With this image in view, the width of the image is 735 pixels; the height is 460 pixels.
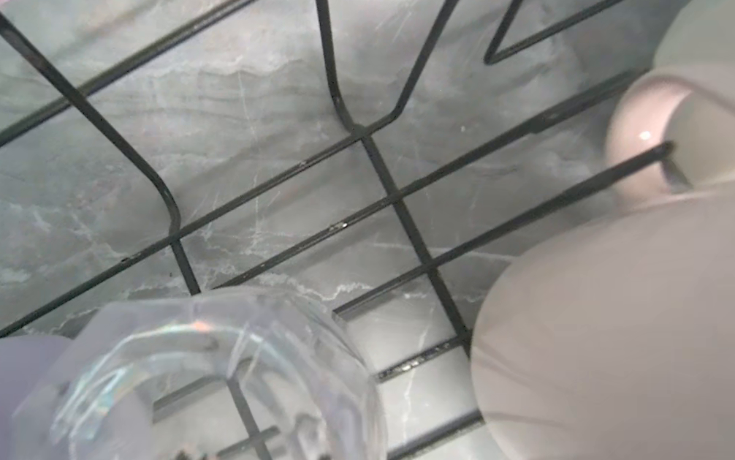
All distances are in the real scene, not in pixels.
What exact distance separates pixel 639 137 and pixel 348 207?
9.7 centimetres

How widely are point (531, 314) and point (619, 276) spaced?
0.093ft

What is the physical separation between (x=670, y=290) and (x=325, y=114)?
0.488 ft

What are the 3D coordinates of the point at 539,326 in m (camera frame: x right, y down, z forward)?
(0.039, 0.022, 0.123)

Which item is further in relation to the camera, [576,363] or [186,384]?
[576,363]

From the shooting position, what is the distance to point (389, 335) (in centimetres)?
19.6

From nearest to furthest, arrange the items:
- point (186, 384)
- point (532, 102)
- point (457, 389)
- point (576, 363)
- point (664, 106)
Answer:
point (186, 384) < point (576, 363) < point (664, 106) < point (457, 389) < point (532, 102)

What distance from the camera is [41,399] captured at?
0.077m

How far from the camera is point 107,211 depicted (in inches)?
7.80

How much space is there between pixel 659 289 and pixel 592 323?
0.049 feet

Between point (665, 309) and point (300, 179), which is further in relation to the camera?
point (300, 179)

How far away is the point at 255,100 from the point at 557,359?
0.507 feet

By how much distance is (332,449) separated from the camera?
0.081m

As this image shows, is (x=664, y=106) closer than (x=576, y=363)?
No

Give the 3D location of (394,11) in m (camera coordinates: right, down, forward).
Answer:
(0.008, -0.086, 0.223)

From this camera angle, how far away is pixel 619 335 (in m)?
0.097

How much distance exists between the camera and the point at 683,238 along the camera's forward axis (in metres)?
0.097

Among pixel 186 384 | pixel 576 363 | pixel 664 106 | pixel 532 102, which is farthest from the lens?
pixel 532 102

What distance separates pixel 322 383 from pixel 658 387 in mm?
54

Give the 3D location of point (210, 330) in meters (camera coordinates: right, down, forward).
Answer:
(-0.028, 0.017, 0.083)

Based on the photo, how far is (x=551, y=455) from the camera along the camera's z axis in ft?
0.402

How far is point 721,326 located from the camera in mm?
81

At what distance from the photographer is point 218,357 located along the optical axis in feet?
0.268
